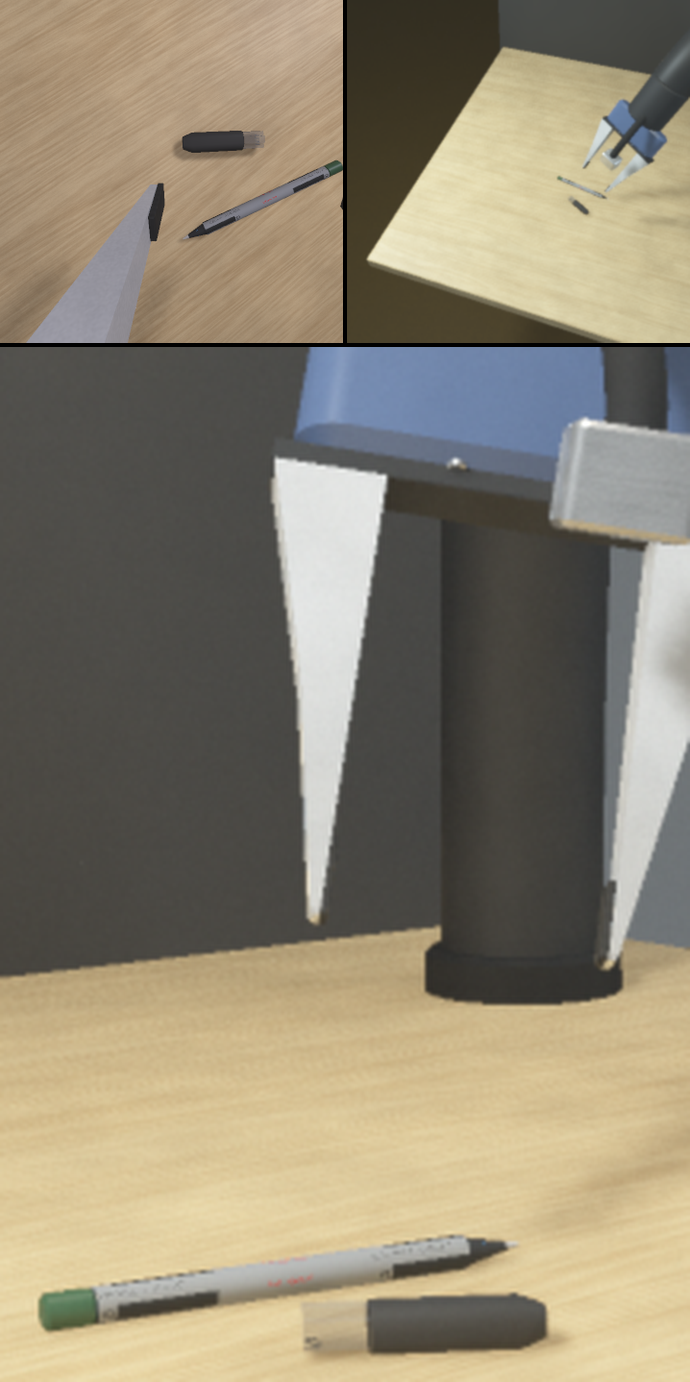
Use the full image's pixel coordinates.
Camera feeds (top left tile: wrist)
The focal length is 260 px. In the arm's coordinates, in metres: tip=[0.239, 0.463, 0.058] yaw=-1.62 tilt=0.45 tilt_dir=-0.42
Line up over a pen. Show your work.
Pen: pixel (266, 199)
Where the gripper would land: (206, 171)
Offset right in the image ≈ 0.042 m
Offset up in the image ≈ -0.018 m
Image right, in the arm's axes = (cos(yaw), sin(yaw)) = (cos(-1.62), sin(-1.62)) = (-0.049, -0.999)
Image up, in the arm's axes = (-sin(yaw), cos(yaw)) = (0.999, -0.049)
Move = offset right × image right + offset up × image up = 0.042 × (-0.049, -0.999) + (-0.018) × (0.999, -0.049) = (-0.020, -0.041) m
New position = tip + move = (0.239, 0.463) + (-0.020, -0.041) = (0.219, 0.422) m
Distance to move = √((-0.020)² + (-0.041)²) = 0.046 m
Lined up already (within 0.02 m)? 0.046 ≥ 0.02, so no
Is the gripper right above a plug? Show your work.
Plug: pixel (222, 141)
Where the gripper would land: (206, 171)
Offset right in the image ≈ 0.009 m
Offset up in the image ≈ 0.021 m
Image right, in the arm's axes = (cos(yaw), sin(yaw)) = (cos(-1.62), sin(-1.62)) = (-0.049, -0.999)
Image up, in the arm's axes = (-sin(yaw), cos(yaw)) = (0.999, -0.049)
Move = offset right × image right + offset up × image up = 0.009 × (-0.049, -0.999) + 0.021 × (0.999, -0.049) = (0.021, -0.010) m
New position = tip + move = (0.239, 0.463) + (0.021, -0.010) = (0.260, 0.453) m
Distance to move = √(0.021² + (-0.010)²) = 0.023 m
Lined up (within 0.02 m)? 0.023 ≥ 0.02, so no
